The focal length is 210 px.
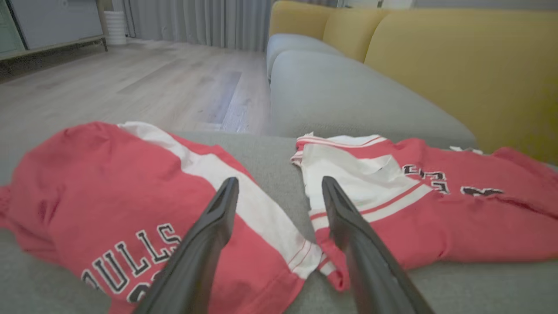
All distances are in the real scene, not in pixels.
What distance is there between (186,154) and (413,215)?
0.237 m

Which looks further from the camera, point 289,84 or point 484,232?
point 289,84

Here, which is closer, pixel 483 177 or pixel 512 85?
pixel 483 177

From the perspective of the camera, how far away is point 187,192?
172 millimetres

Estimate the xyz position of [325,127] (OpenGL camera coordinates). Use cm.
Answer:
(11.3, 9.5, -51.8)

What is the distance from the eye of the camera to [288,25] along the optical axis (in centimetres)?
235.0

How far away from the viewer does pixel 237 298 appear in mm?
125

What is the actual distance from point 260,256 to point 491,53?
90.0cm

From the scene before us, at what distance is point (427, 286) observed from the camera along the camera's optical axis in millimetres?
159

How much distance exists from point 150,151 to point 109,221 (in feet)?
0.333

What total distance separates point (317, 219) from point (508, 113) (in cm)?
73.7

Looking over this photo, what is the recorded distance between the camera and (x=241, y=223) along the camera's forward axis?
0.173m

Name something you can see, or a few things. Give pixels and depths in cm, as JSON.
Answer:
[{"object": "jersey", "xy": [480, 218], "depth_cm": 21.5}]

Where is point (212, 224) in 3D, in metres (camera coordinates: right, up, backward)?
(-0.024, -0.021, -0.077)

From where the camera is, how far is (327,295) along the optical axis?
5.80 inches

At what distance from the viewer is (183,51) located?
2538 mm

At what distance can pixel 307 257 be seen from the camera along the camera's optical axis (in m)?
0.160

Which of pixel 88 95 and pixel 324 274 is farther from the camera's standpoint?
pixel 88 95
